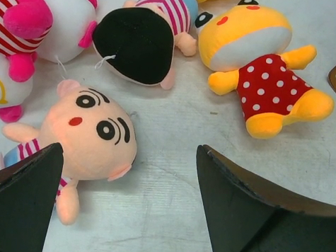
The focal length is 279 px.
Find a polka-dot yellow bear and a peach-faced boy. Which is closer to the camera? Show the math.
Polka-dot yellow bear: at (262, 65), depth ~ 34.0 cm
Peach-faced boy: at (88, 132), depth ~ 29.1 cm
Compare the depths: 29.1 < 34.0
Answer: peach-faced boy
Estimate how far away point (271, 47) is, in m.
0.342
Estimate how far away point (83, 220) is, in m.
0.354
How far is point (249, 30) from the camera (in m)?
0.340
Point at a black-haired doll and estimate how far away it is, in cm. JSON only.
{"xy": [134, 40], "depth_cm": 33.8}
